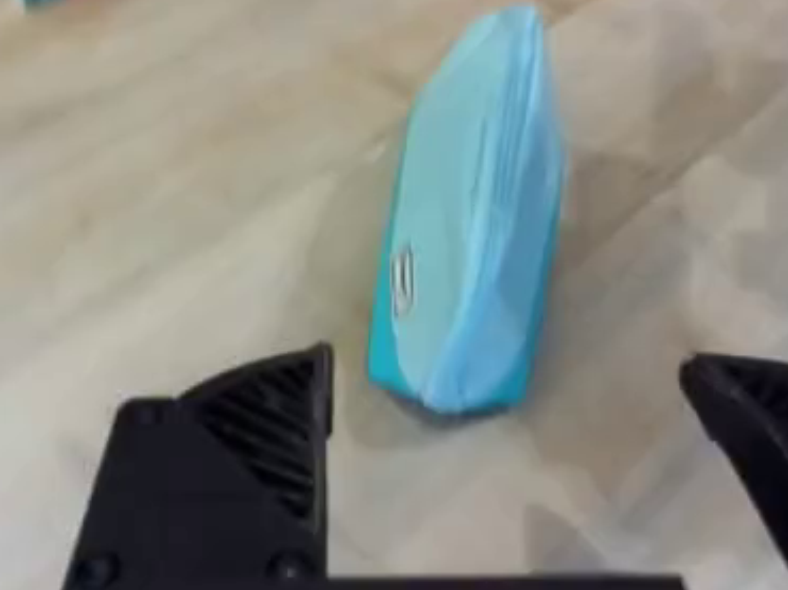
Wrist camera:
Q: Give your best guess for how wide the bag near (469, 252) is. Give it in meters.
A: 0.076m.
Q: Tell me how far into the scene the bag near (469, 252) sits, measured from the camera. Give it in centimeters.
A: 30.5cm.
